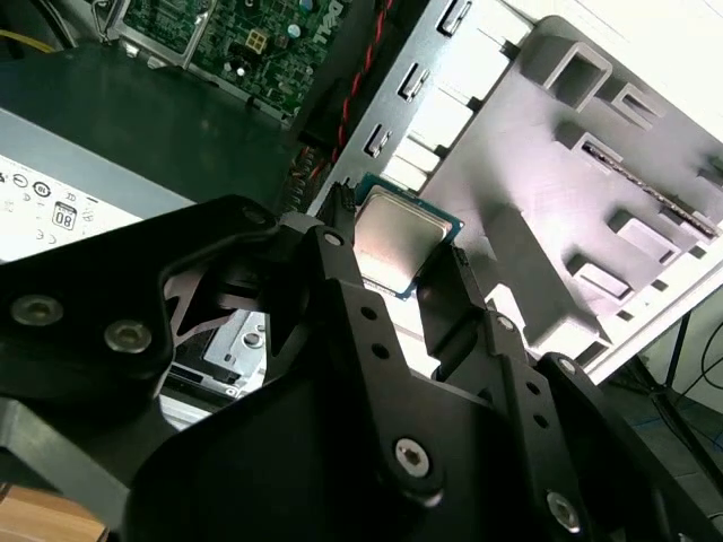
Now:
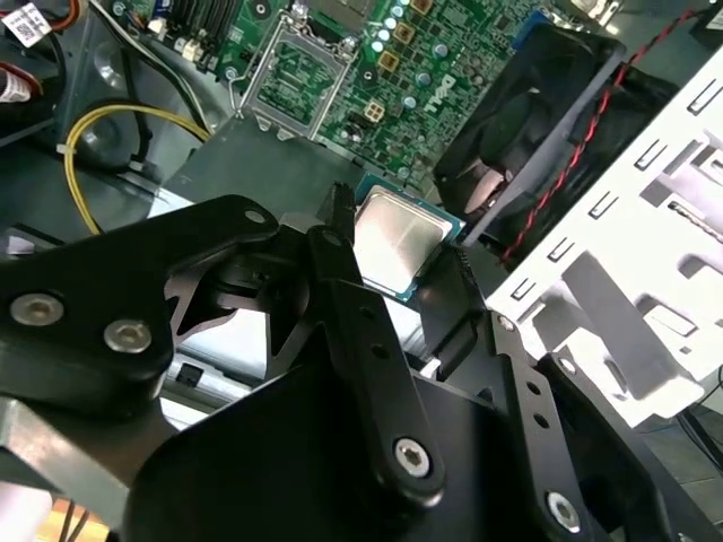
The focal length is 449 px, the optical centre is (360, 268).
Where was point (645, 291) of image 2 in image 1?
[573, 242]
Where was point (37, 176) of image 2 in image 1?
out of view
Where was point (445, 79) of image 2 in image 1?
[332, 5]
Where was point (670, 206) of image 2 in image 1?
[584, 147]
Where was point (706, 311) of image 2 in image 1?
[640, 270]
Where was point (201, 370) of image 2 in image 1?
hidden
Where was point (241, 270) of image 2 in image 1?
on the gripper
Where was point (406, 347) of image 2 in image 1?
hidden
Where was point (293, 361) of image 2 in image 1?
on the gripper
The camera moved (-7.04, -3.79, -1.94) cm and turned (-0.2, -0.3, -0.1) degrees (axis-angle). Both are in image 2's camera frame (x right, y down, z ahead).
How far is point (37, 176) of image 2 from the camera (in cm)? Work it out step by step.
In image 1: out of view, so can't triangulate
Depth ≈ 30.9 cm
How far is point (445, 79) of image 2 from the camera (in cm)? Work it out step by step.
In image 1: (332, 5)
Lens distortion: small
Without the rotation = (332, 5) rotated by (0.2, 0.3, 0.1) degrees = (335, 3)
Shift in x = 335 - 445 = -110 px
Pixels from centre = 335 - 360 = -25 px
Depth = (focal length × move right - pixels from centre × move ahead) / shift = (449 × (-7.04) - (-25) × (-1.94)) / (-110) = (-3160.96 - 48.5) / (-110) = -3209.46 / (-110) = 29.2 cm
